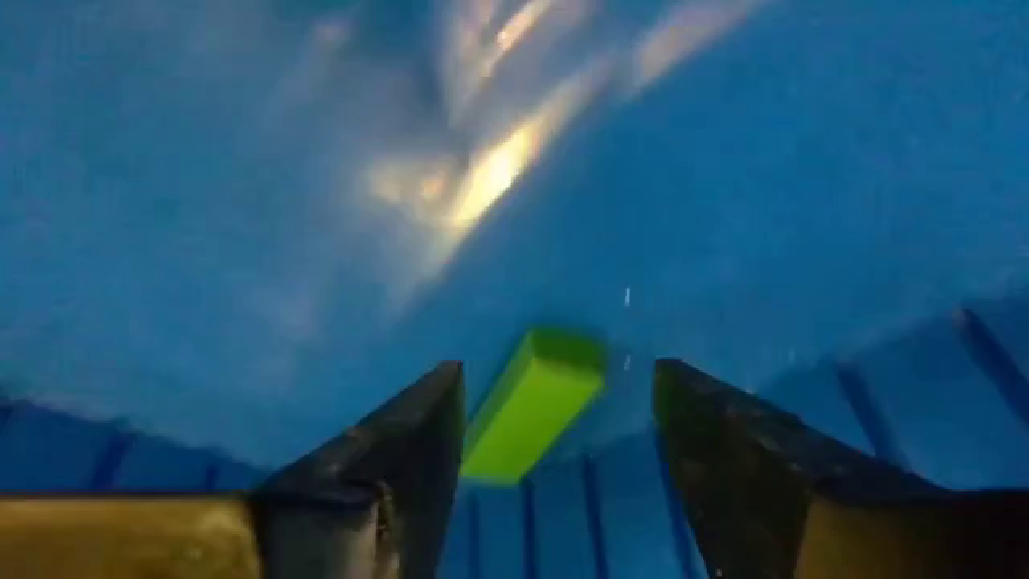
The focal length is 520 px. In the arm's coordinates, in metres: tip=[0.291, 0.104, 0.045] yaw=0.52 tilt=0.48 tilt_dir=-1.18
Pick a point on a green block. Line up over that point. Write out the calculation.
Green block: at (531, 401)
Going straight down, the gripper lands at: (567, 233)
Error right in the picture ≈ -0.008 m
Error up in the picture ≈ -0.055 m
Picture right, in the arm's axes = (cos(yaw), sin(yaw)) = (cos(0.52), sin(0.52)) = (0.868, 0.497)
Picture up, in the arm's axes = (-sin(yaw), cos(yaw)) = (-0.497, 0.868)
Move = error right × picture right + error up × picture up = -0.008 × (0.868, 0.497) + (-0.055) × (-0.497, 0.868) = (0.020, -0.052) m
Target = tip + move = (0.291, 0.104) + (0.020, -0.052) = (0.311, 0.052) m
Distance to move = √(0.020² + (-0.052)²) = 0.056 m
Lined up before the move (within 0.02 m)? 0.056 ≥ 0.02, so no
